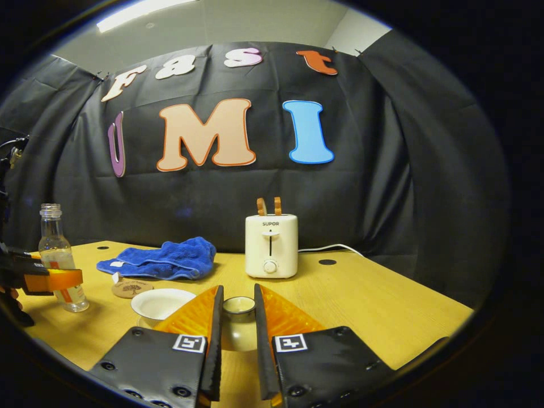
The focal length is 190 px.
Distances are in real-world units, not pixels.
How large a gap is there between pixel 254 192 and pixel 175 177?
1.042 ft

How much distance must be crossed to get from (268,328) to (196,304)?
55 millimetres

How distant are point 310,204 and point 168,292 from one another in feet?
1.84

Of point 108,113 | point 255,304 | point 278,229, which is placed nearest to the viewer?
point 255,304

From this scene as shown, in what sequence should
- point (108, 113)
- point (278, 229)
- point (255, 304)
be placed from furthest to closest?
point (108, 113)
point (278, 229)
point (255, 304)

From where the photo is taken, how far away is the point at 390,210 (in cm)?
62.0

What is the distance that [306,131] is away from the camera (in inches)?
25.97

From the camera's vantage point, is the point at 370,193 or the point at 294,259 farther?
the point at 370,193

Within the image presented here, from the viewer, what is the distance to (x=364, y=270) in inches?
17.08

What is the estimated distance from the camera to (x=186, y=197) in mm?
649

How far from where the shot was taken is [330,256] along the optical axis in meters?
0.62

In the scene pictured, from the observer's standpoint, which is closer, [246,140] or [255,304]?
[255,304]

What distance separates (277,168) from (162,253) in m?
0.50

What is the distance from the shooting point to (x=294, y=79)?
666 millimetres

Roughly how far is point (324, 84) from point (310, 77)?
0.246ft

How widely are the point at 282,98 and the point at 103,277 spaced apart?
3.056 ft

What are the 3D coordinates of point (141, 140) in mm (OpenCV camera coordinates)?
(-553, -328, 604)

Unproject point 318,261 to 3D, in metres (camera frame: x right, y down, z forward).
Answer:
(0.159, 0.210, 0.560)

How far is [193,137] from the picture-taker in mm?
631

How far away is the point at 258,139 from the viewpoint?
0.66 metres

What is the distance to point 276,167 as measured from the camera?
660mm

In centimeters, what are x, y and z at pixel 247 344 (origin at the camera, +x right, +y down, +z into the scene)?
(-1.0, 9.6, 7.8)
